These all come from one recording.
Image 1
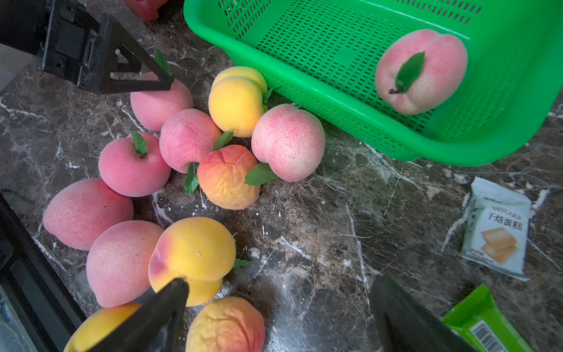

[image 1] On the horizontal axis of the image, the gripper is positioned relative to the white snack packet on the left.
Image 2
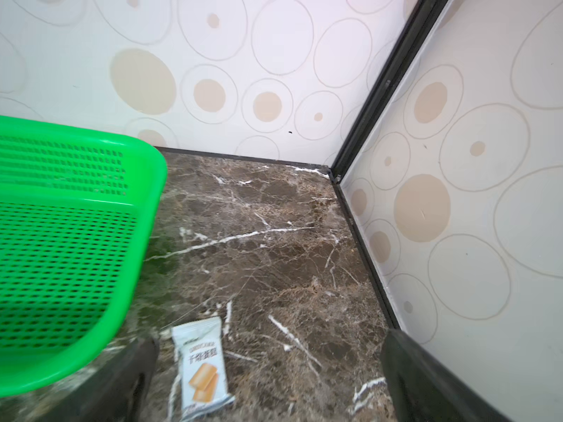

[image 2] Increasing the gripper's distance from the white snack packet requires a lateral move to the right.
